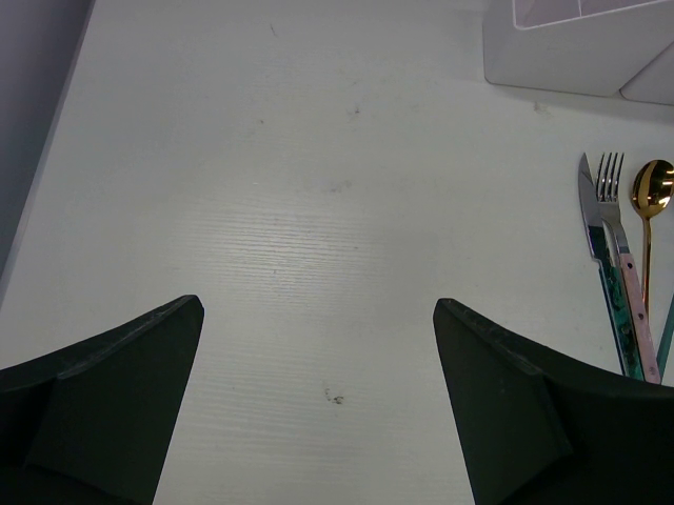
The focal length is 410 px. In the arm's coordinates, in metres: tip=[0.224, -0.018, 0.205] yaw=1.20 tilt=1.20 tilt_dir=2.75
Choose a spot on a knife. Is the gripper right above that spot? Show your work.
Knife: at (597, 226)
Spot straight below the gripper: (311, 354)
Gap right in the image ≈ 0.264 m
Gap up in the image ≈ 0.120 m
Image right, in the arm's axes = (cos(yaw), sin(yaw)) = (cos(1.20), sin(1.20)) = (0.362, 0.932)
Image up, in the arm's axes = (-sin(yaw), cos(yaw)) = (-0.932, 0.362)
Move = gap right × image right + gap up × image up = 0.264 × (0.362, 0.932) + 0.120 × (-0.932, 0.362) = (-0.016, 0.289) m
Goal = tip + move = (0.224, -0.018) + (-0.016, 0.289) = (0.208, 0.271) m
Length of the move = √((-0.016)² + 0.289²) = 0.289 m
Lined up (within 0.02 m)? 0.289 ≥ 0.02, so no
